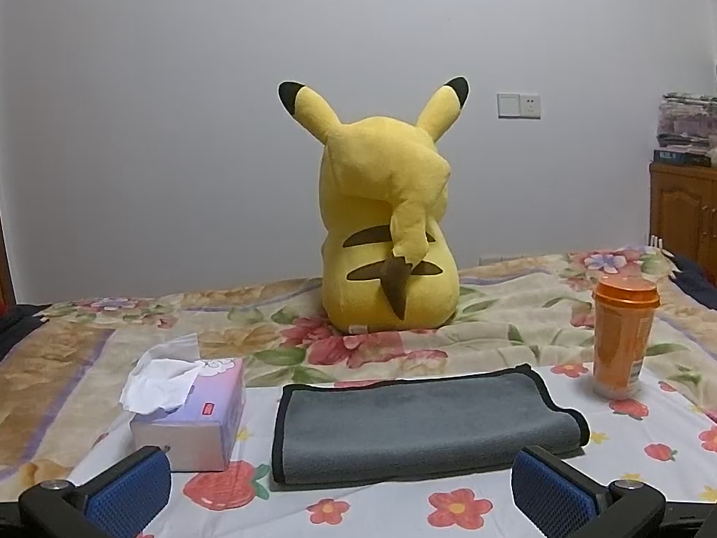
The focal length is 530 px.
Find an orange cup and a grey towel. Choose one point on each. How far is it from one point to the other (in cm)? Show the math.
Orange cup: pixel (627, 302), depth ≈ 52.3 cm
Grey towel: pixel (420, 428), depth ≈ 51.8 cm
Difference in the image plane ≈ 26.5 cm
Depth difference = 52.3 − 51.8 = 0.5 cm
Distance = √(difference in the image plane² + depth difference²) = √(26.5² + 0.5²) = 26.5 cm
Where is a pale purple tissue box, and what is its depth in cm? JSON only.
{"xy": [195, 434], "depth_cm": 47.1}
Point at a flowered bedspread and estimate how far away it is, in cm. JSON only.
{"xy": [32, 419], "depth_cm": 58.5}
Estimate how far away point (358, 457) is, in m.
0.46
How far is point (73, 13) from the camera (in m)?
1.48
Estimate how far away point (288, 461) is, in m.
0.45
